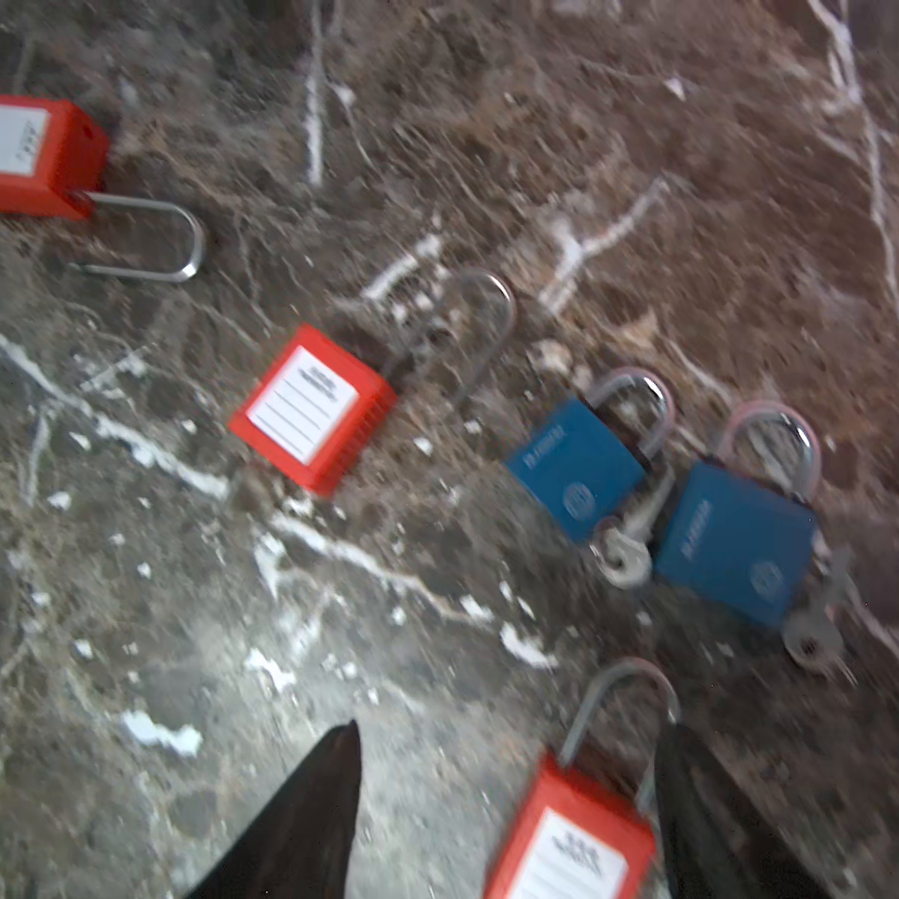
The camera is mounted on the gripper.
If the next step is grabbing the steel shackle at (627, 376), which way, left or right in the camera image, should the gripper head?
Answer:
right
Suppose someone pokes the steel shackle so it slides left in the picture; does it go away from the centre or toward the centre of the frame?
Answer:
toward the centre
